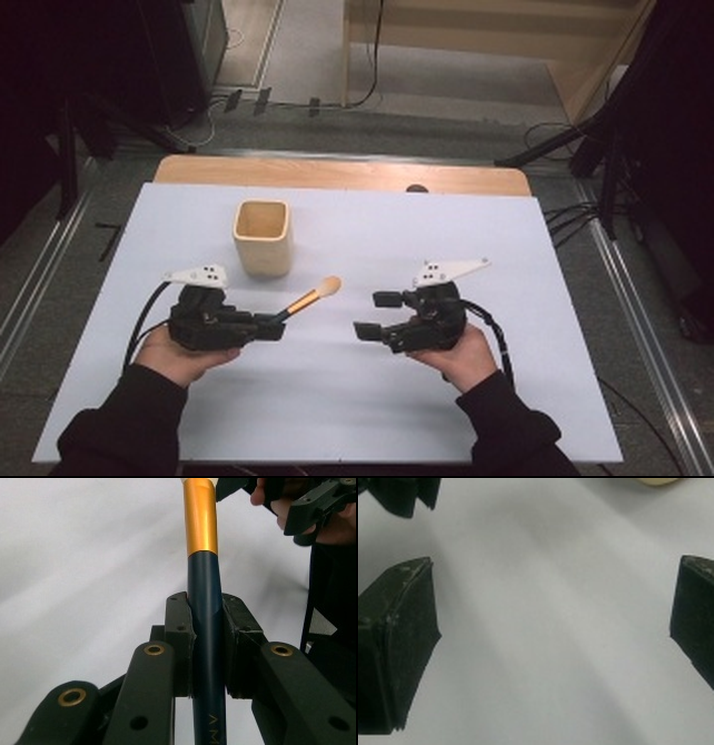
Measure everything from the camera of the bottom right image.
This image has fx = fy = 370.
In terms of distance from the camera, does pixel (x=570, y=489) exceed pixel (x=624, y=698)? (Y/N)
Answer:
Y.
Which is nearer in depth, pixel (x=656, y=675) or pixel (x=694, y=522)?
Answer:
Pixel (x=656, y=675).
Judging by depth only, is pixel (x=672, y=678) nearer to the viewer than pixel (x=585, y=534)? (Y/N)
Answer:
Y.
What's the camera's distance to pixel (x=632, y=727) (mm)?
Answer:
187 mm.
